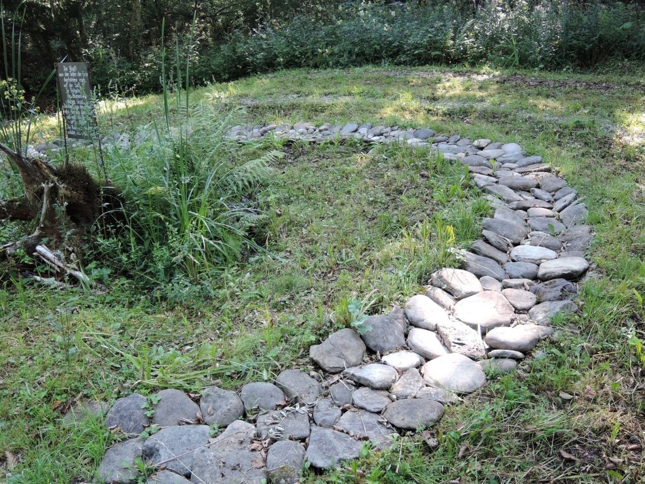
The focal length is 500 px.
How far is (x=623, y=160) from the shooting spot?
468 cm

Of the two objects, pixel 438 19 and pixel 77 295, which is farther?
pixel 438 19

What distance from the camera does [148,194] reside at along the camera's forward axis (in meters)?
3.70

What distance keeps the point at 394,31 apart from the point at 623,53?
166 inches

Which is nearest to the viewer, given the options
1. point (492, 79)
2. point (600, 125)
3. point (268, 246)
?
point (268, 246)

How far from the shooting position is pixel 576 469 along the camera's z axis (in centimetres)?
205

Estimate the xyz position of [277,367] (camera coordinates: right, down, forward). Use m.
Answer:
(-0.24, 0.67, 2.69)

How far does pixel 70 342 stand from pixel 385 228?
228 centimetres

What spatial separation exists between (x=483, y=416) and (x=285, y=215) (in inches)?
96.8

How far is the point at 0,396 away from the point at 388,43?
970 cm

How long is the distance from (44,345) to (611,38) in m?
9.78

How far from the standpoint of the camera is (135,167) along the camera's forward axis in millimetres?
3963

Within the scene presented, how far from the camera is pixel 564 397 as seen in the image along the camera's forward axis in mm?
2354

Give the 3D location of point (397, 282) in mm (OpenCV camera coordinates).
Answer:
(479, 255, 3207)

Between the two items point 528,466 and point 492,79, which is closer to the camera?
point 528,466

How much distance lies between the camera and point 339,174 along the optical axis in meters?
4.78

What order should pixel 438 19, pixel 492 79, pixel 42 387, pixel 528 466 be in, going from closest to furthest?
pixel 528 466, pixel 42 387, pixel 492 79, pixel 438 19

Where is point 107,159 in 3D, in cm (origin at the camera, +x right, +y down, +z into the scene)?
(-182, -70, 425)

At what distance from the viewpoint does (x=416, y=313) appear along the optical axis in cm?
299

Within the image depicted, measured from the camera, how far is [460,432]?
86.6 inches

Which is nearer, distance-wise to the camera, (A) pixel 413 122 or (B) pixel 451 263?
(B) pixel 451 263

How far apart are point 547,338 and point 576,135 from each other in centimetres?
335

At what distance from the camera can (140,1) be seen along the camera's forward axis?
11.8m
